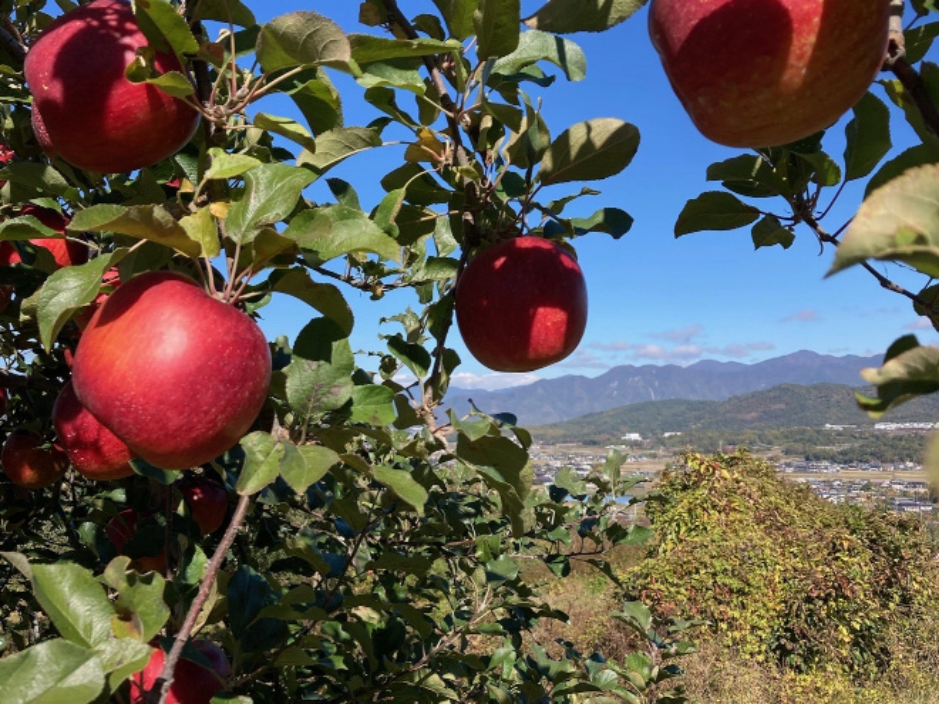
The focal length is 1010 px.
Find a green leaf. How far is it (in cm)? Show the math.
Location: (137, 225)
Edges: (77, 212), (201, 248)
Span in the image = √((201 - 77)² + (248 - 212)²) = 129 px
Actual span ≈ 5.6 cm
Depth = focal length · actual span / span in the image = 1010 · 5.6 / 129 = 43.8 cm
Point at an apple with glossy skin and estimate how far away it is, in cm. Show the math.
Location: (172, 370)
Edges: (97, 310), (246, 430)
Span in the image = √((246 - 97)² + (430 - 310)²) = 191 px
Actual span ≈ 9.1 cm
Depth = focal length · actual span / span in the image = 1010 · 9.1 / 191 = 48.1 cm
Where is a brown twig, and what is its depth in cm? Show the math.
Location: (865, 265)
Edges: (800, 216), (931, 310)
Span in the image = √((931 - 800)² + (310 - 216)²) = 161 px
Actual span ≈ 8.6 cm
Depth = focal length · actual span / span in the image = 1010 · 8.6 / 161 = 54.0 cm
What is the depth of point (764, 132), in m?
0.418
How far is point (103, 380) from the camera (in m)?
0.486
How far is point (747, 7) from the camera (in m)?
0.410
